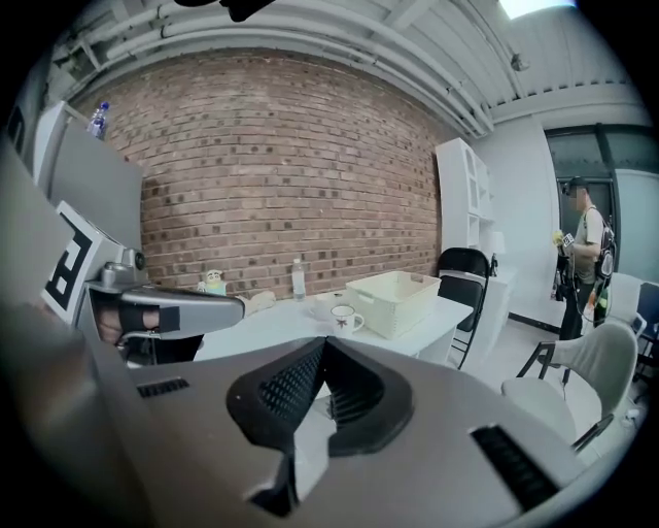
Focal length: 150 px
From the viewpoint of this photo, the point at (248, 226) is 0.72 meters away.
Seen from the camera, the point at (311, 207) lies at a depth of 0.82 meters.
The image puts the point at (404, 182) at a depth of 1.05 meters.
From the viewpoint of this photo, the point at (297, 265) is 0.78 meters away.
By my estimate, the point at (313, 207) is 0.83 meters from the camera.
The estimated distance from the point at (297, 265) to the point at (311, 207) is 0.32 meters.
